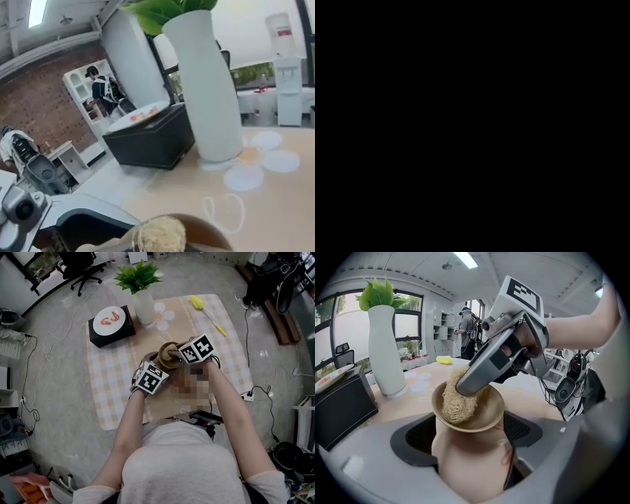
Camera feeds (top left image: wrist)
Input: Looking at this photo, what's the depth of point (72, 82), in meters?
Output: around 2.86 metres
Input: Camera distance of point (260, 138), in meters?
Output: around 0.26 metres
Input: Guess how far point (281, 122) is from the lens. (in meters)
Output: around 1.64 metres
